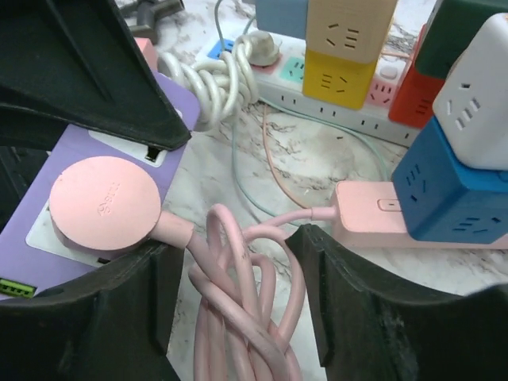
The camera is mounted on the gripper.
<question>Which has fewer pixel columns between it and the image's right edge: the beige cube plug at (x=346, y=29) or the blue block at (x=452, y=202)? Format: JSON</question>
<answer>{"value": "the blue block"}</answer>
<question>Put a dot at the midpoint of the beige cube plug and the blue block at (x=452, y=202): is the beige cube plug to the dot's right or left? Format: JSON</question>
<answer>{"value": "left"}</answer>
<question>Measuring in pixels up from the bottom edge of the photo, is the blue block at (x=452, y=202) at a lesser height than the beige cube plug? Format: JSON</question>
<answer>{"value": "yes"}</answer>
